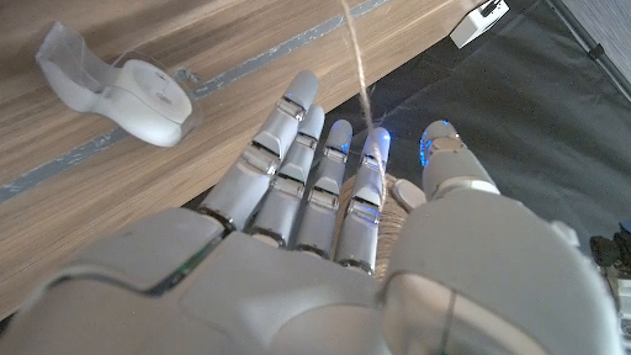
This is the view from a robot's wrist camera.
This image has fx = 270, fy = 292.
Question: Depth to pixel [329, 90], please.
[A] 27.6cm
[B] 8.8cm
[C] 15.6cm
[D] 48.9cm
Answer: D

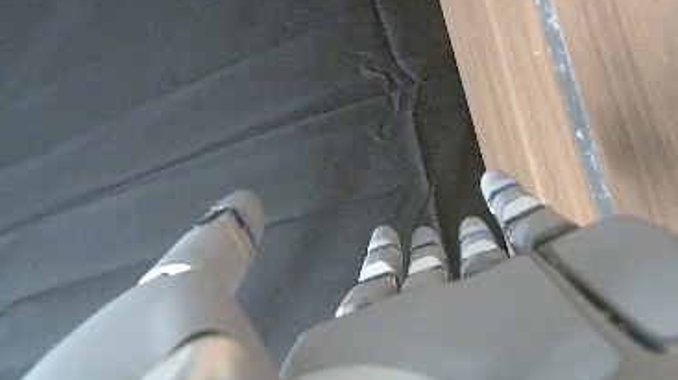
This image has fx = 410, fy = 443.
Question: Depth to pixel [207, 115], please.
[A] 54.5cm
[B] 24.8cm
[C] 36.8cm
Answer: A

